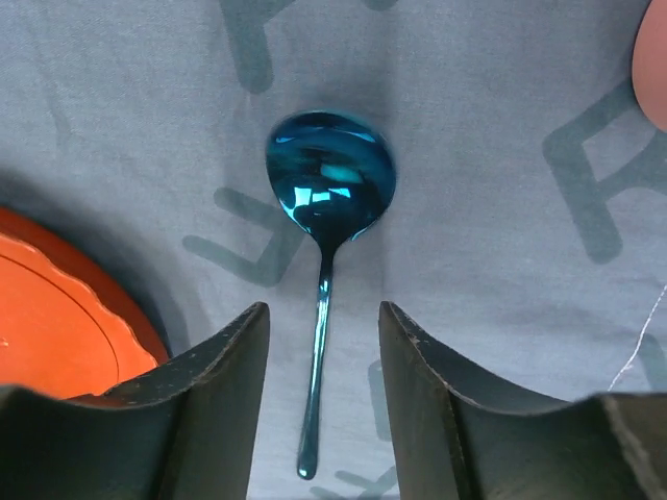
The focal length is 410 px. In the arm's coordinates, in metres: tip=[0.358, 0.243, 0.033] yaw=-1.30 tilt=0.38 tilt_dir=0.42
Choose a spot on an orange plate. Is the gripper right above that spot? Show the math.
Orange plate: at (75, 338)
Where the gripper would land: (325, 288)
Error right in the picture ≈ -0.111 m
Error up in the picture ≈ -0.030 m
Picture right, in the arm's axes = (cos(yaw), sin(yaw)) = (cos(-1.30), sin(-1.30)) = (0.267, -0.964)
Picture up, in the arm's axes = (-sin(yaw), cos(yaw)) = (0.964, 0.267)
Move = error right × picture right + error up × picture up = -0.111 × (0.267, -0.964) + (-0.030) × (0.964, 0.267) = (-0.059, 0.099) m
Goal = tip + move = (0.358, 0.243) + (-0.059, 0.099) = (0.299, 0.342) m
Length of the move = √((-0.059)² + 0.099²) = 0.115 m
Lined up (within 0.02 m)? 0.115 ≥ 0.02, so no
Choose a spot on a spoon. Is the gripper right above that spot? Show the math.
Spoon: at (329, 164)
Where the gripper would land: (325, 288)
Error right in the picture ≈ 0.003 m
Error up in the picture ≈ 0.054 m
Picture right, in the arm's axes = (cos(yaw), sin(yaw)) = (cos(-1.30), sin(-1.30)) = (0.267, -0.964)
Picture up, in the arm's axes = (-sin(yaw), cos(yaw)) = (0.964, 0.267)
Move = error right × picture right + error up × picture up = 0.003 × (0.267, -0.964) + 0.054 × (0.964, 0.267) = (0.053, 0.012) m
Goal = tip + move = (0.358, 0.243) + (0.053, 0.012) = (0.411, 0.255) m
Length of the move = √(0.053² + 0.012²) = 0.054 m
Lined up (within 0.02 m)? 0.054 ≥ 0.02, so no
